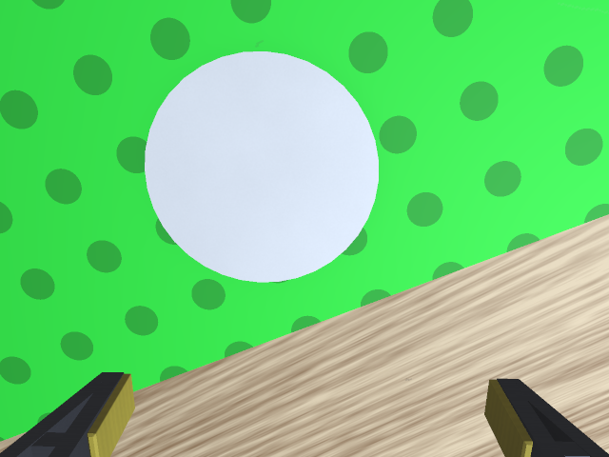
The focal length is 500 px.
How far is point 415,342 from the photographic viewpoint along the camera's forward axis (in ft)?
0.744

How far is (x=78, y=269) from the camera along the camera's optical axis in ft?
0.709

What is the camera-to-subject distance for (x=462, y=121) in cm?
19.6

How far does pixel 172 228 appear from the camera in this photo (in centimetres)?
20.6

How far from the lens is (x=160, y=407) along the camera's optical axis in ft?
0.781

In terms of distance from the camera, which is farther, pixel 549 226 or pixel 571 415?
pixel 571 415

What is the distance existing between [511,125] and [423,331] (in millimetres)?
95

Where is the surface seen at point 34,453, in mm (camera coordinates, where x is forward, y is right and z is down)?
(87, -46, 39)

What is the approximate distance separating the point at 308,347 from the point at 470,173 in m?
0.103

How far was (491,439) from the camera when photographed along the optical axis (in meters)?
0.243

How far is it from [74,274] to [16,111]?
0.228ft

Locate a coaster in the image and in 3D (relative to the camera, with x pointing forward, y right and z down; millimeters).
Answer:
[262,167], at (198, -17, -24)

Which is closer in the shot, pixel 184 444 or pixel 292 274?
pixel 292 274

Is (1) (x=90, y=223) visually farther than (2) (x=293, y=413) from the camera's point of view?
No

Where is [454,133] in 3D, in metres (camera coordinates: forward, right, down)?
(0.198, 0.059, -0.037)

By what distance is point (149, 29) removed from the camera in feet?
0.611

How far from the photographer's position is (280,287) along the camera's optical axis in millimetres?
218

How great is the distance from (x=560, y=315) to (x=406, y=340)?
0.224 feet
